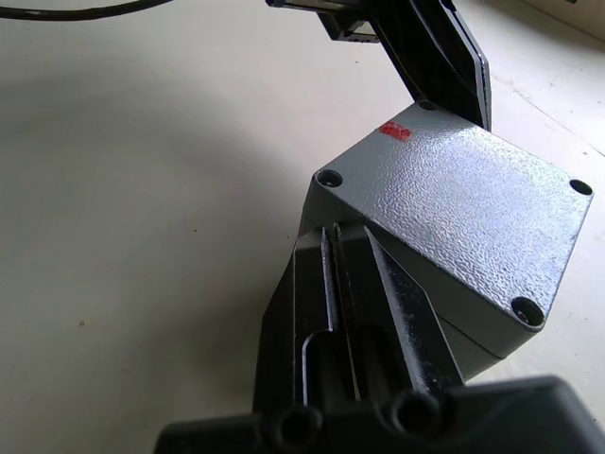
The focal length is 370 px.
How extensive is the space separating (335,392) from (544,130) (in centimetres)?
26.8

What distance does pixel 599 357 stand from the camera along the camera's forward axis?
0.510 feet

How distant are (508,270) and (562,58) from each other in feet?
1.207

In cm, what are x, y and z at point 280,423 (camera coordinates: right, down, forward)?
(-0.4, 3.1, 5.8)

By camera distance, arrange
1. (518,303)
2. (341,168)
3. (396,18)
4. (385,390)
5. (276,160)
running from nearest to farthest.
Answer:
1. (385,390)
2. (518,303)
3. (341,168)
4. (396,18)
5. (276,160)

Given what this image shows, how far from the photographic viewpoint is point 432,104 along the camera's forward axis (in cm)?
14.1

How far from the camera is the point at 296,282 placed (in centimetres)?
8.4

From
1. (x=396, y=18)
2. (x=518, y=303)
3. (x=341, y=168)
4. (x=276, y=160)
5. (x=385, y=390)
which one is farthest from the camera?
(x=276, y=160)

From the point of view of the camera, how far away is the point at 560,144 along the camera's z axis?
9.68 inches

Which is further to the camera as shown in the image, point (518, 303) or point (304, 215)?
point (304, 215)

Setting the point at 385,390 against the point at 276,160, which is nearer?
the point at 385,390

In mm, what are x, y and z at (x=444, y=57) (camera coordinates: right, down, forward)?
(54, -64, 138)

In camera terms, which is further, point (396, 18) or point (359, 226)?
point (396, 18)

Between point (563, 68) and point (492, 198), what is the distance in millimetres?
323

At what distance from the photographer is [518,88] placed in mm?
291

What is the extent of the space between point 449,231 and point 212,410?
8.9 centimetres

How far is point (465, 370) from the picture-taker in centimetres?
9.8

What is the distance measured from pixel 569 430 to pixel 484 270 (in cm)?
5.1

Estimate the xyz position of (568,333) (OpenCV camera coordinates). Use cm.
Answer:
(11.8, 4.8, 16.0)

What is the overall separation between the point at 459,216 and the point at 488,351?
0.037 m

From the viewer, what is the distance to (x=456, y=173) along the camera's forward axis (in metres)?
0.116

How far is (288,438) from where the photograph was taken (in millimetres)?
57

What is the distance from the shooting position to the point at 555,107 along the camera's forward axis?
28.2cm
